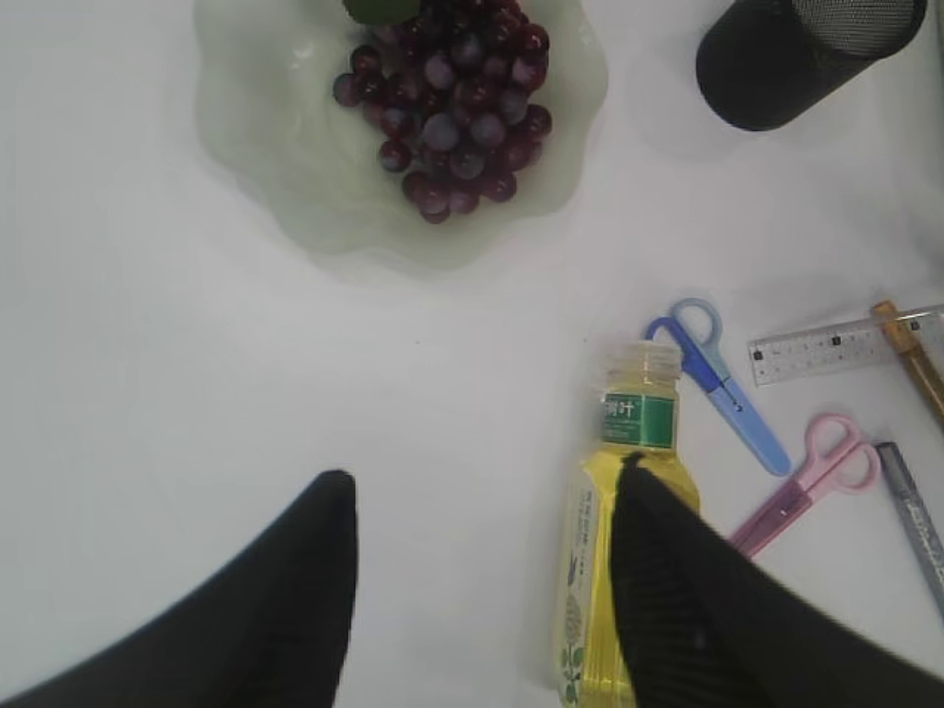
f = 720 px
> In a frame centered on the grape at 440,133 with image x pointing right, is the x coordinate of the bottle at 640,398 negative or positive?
positive
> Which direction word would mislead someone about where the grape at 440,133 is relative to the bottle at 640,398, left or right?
right
